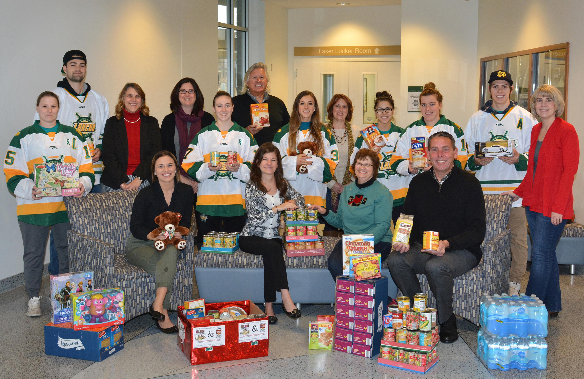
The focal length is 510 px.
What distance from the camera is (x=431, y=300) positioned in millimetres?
3529

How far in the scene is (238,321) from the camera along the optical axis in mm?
3053

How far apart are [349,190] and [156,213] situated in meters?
1.45

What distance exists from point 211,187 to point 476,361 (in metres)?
2.36

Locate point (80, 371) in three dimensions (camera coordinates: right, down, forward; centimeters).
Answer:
(-122, 104, 294)

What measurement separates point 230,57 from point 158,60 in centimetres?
263

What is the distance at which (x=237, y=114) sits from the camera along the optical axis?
487cm

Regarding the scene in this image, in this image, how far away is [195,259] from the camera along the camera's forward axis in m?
3.87

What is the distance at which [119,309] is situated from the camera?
324 centimetres

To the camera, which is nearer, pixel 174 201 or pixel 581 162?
pixel 174 201

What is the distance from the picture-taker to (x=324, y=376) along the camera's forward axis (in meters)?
2.88

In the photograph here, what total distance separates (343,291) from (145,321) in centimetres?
157

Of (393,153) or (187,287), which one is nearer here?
(187,287)

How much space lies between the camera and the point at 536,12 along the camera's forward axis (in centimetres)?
599

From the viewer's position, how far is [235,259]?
3.82 meters

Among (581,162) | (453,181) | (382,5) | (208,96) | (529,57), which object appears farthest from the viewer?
(382,5)

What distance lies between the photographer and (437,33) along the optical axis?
804cm

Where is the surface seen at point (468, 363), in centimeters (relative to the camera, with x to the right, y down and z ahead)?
(105, 103, 304)

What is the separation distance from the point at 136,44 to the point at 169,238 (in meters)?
3.44

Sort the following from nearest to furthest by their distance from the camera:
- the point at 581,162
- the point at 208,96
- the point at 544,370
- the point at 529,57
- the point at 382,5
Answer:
1. the point at 544,370
2. the point at 581,162
3. the point at 529,57
4. the point at 208,96
5. the point at 382,5

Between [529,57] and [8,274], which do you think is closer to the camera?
[8,274]

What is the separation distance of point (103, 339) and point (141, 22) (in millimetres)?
4333

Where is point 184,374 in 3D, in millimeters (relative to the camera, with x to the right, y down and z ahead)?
(-611, 1051, 2904)
